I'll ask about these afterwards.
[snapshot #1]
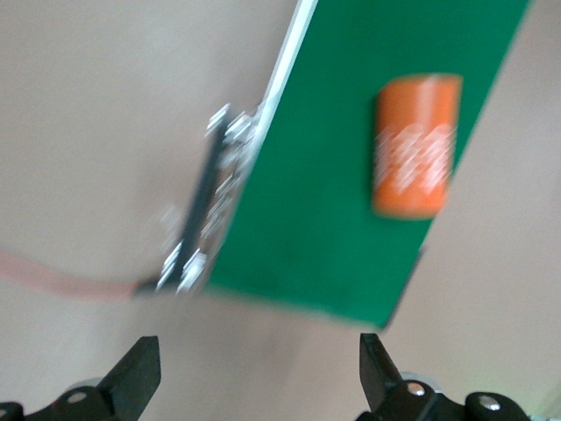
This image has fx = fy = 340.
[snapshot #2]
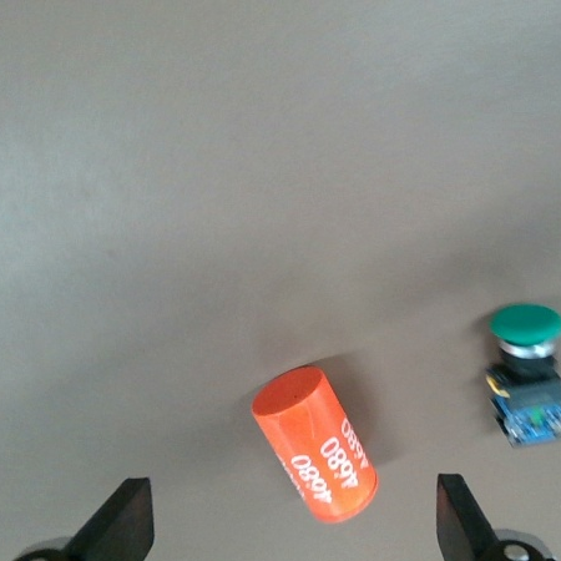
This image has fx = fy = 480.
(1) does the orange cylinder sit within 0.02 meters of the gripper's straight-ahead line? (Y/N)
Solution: Y
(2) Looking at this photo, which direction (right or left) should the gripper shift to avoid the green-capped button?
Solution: left
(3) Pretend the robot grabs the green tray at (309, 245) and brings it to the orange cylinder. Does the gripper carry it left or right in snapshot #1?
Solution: right
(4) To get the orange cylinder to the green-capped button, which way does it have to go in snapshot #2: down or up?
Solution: up
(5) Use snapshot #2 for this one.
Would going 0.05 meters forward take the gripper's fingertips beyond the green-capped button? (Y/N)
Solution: N
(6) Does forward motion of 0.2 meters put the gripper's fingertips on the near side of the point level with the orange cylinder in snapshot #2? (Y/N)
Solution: N
